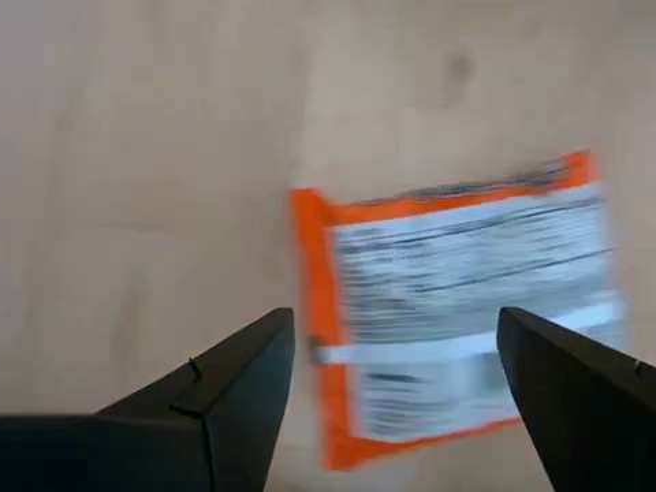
Which one is deeper in the image, the point at column 55, row 96 or the point at column 626, row 249?
(A) the point at column 55, row 96 (B) the point at column 626, row 249
(B) the point at column 626, row 249
What's the camera depth reading for the point at column 258, row 202?
(A) 20.9 cm (B) 42.1 cm (C) 84.8 cm
(A) 20.9 cm
what depth is the point at column 134, row 176 at
(A) 20.2 cm (B) 12.0 cm (C) 34.2 cm
(A) 20.2 cm
How far from the camera would you say the point at column 477, row 166 is?
(A) 22.0 cm (B) 13.7 cm
(A) 22.0 cm
Depth to the point at column 462, row 30, please.
(A) 220.1 cm (B) 47.1 cm (C) 101.8 cm (D) 21.8 cm
(D) 21.8 cm
Can you tell how far the point at column 580, row 246 is from the camera?
(A) 38.7 cm (B) 9.4 cm (C) 4.6 cm (D) 19.1 cm
(D) 19.1 cm
Between the point at column 462, row 30 and the point at column 580, row 246, how far is it?
(A) 24.8 cm (B) 12.1 cm (C) 5.8 cm (D) 2.8 cm
(B) 12.1 cm
